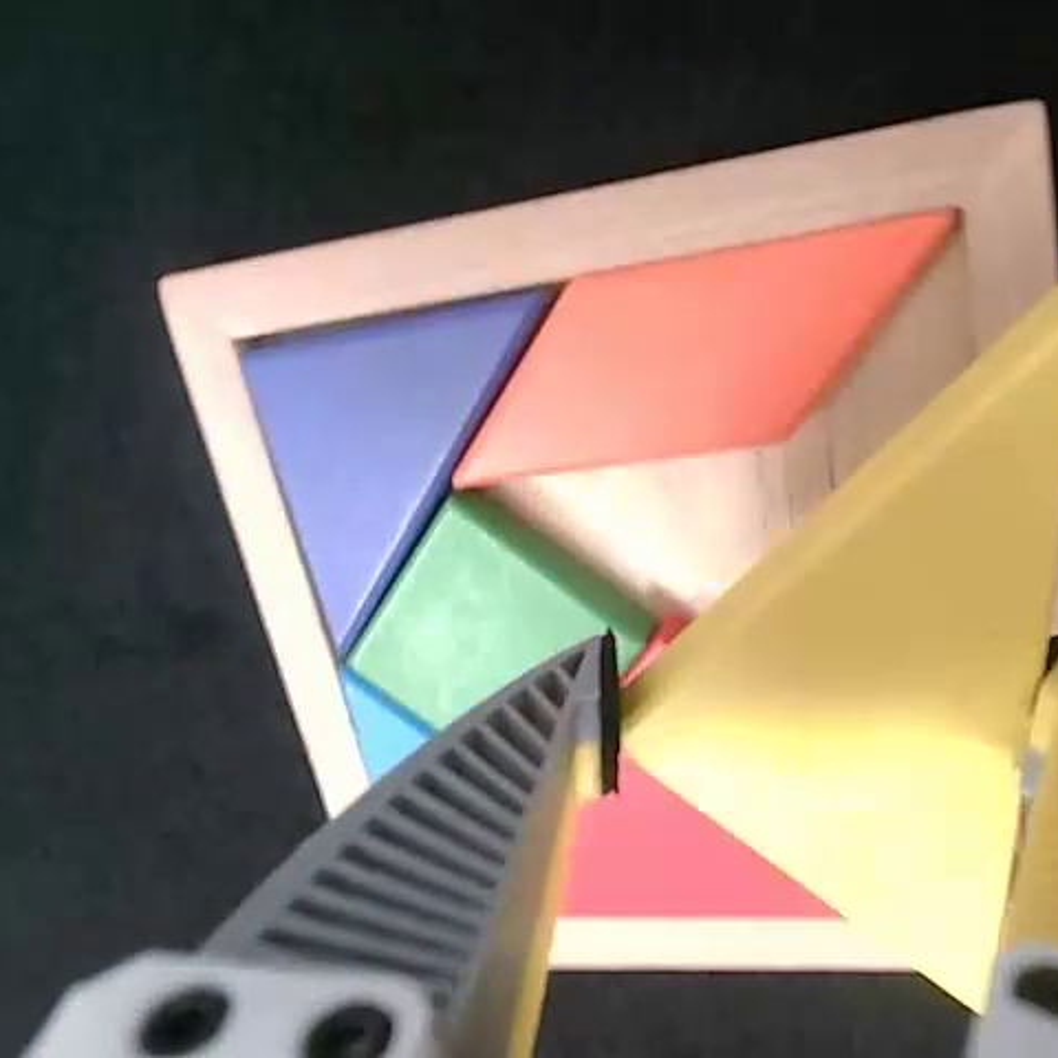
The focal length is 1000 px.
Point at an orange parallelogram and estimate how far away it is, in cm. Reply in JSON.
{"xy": [710, 340], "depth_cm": 13.3}
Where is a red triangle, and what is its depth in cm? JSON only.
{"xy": [679, 847], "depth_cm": 16.0}
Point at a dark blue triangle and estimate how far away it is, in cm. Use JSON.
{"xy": [371, 422], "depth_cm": 14.7}
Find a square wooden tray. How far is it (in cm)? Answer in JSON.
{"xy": [591, 221], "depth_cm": 13.2}
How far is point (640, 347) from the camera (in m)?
0.14
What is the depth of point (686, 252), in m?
0.13
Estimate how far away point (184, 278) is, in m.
0.15
